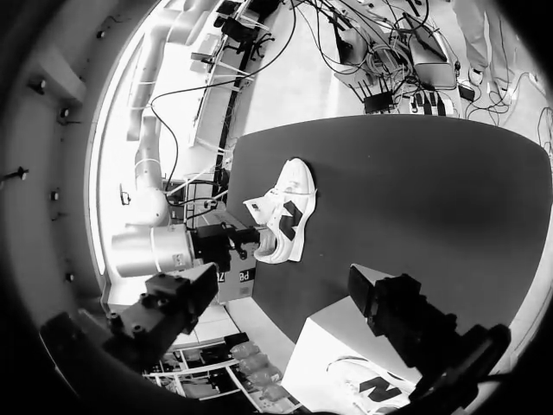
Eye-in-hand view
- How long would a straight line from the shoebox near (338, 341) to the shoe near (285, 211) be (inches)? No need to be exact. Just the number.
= 12
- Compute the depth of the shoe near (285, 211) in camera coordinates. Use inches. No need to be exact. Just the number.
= 18
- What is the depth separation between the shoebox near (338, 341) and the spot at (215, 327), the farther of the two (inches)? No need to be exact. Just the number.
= 90
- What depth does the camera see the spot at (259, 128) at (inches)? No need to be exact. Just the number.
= 90
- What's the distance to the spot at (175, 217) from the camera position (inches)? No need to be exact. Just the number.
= 103
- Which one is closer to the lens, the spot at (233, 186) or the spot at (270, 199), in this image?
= spot at (270, 199)
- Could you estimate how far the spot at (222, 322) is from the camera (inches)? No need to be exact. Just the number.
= 104
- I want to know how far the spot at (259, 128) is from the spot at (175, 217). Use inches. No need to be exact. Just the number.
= 76
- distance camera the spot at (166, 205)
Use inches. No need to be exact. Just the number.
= 14
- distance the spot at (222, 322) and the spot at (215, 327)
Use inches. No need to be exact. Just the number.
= 7
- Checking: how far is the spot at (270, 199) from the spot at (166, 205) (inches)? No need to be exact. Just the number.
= 10
